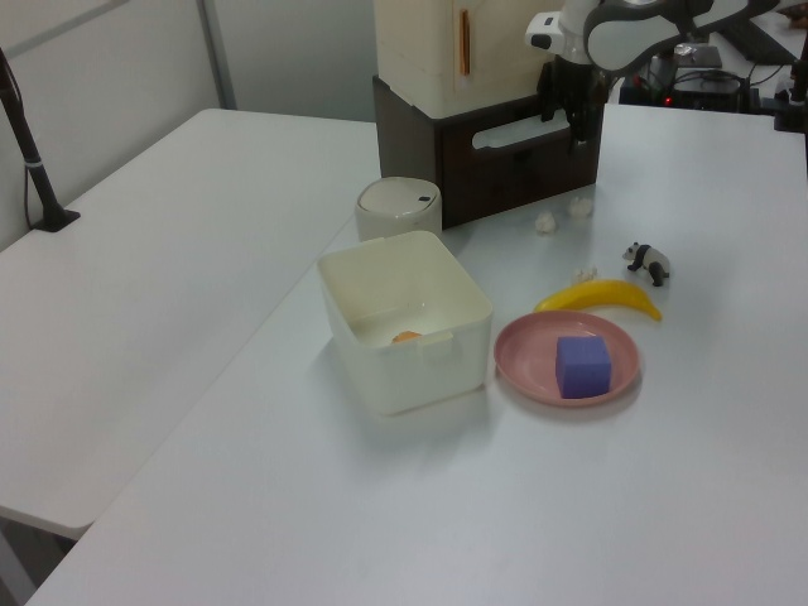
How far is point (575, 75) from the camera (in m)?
1.190
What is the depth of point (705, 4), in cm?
93.0
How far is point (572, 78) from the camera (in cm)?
119.6
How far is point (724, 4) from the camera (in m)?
0.919
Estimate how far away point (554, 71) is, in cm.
121.6
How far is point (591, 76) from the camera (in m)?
1.195
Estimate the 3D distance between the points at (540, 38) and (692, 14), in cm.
27.4
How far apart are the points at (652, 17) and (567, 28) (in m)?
0.190
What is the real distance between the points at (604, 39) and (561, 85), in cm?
20.2
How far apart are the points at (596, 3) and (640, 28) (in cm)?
12.9
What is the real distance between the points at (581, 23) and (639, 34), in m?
0.152
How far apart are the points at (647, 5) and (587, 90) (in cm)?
24.1
